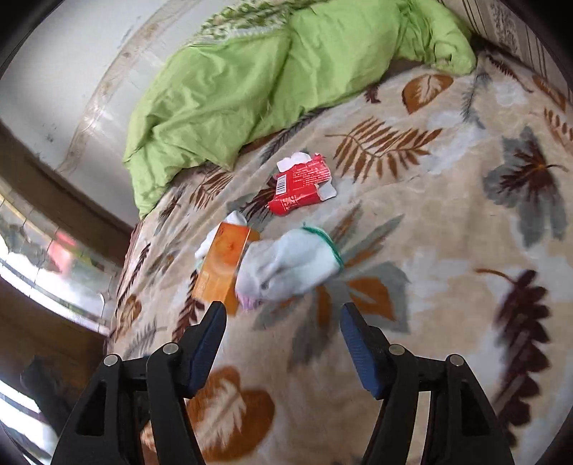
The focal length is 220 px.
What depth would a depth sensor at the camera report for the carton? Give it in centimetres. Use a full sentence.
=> From the look of it, the carton is 23.8 cm from the camera.
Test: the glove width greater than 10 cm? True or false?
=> false
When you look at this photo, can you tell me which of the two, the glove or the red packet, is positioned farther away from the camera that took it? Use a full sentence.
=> Comparing how far the glove and the red packet are from the camera, the farther is the red packet.
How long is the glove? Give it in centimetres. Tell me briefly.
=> The longest visible dimension of the glove is 9.6 cm.
